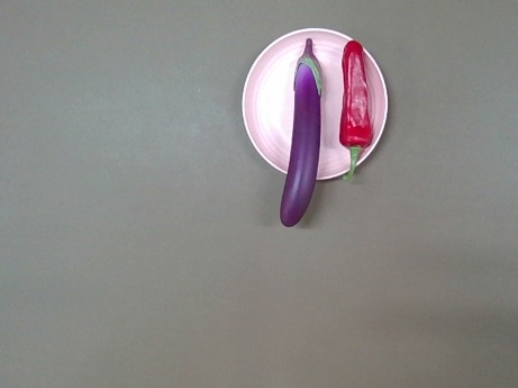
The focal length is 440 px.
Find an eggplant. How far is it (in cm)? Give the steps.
Position in the image: (302, 170)
Endpoints: (295, 224), (313, 55)
Size in the image = √((313 − 295)² + (224 − 55)²) = 170 px
True size ≈ 22.4 cm
Distance = focal length × true size ÷ size in the image = 440 × 22.4 ÷ 170 = 58.0 cm
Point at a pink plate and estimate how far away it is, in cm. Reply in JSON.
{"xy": [267, 100], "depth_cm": 60.8}
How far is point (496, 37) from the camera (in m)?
0.588
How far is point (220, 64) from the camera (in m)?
0.608
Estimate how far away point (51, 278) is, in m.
0.676
